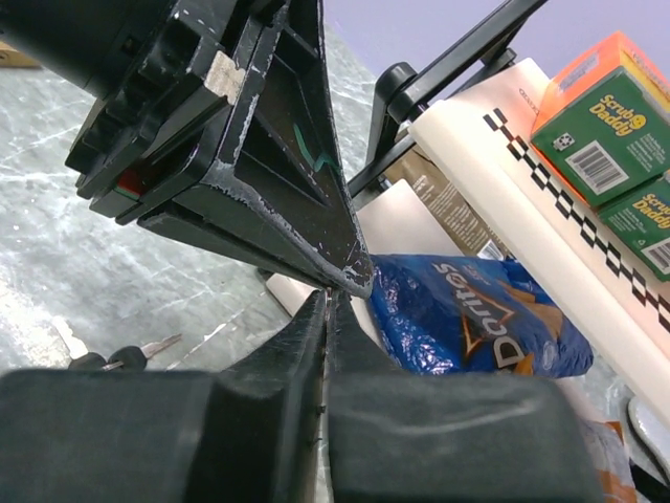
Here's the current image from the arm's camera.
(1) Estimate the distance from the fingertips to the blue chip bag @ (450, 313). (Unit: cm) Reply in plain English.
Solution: Estimated at 26.5 cm.
